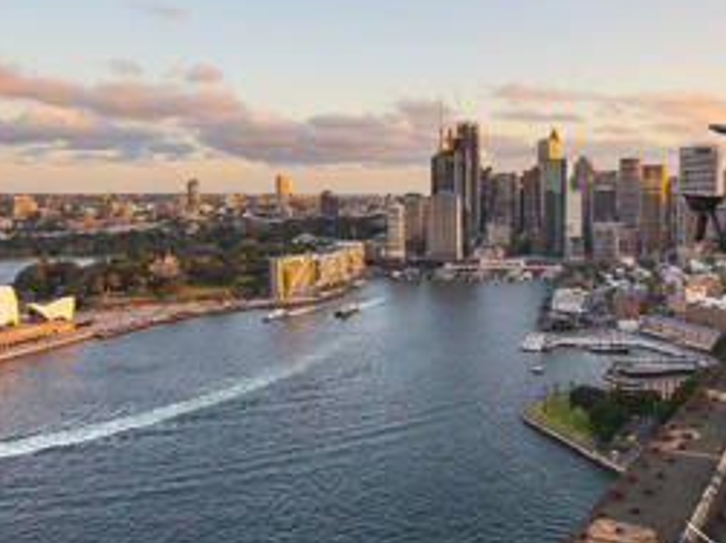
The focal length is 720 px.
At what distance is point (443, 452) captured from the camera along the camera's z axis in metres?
38.3

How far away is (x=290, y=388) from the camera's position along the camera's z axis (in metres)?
51.3

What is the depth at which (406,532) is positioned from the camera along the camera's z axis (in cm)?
3027

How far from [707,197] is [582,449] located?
32086 mm

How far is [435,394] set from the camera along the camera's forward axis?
48471 millimetres

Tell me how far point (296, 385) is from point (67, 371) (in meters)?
18.5

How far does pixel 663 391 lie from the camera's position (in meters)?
44.9

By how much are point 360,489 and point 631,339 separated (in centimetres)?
3729

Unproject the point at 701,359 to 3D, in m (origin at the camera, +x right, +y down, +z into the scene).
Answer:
(27.60, 7.14, 53.13)

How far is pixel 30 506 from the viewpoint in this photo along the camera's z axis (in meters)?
35.1

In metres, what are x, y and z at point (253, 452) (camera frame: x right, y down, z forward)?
(-4.68, 9.25, 39.62)

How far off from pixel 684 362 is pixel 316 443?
2958cm

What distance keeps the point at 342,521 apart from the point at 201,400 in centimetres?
2011

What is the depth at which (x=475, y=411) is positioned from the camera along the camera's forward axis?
145 feet

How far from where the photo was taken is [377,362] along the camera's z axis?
5829 centimetres

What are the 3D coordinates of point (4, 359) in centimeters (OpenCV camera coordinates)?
(-2609, 677, 6464)

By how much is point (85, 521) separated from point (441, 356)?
32.3m

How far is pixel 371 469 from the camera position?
121 feet
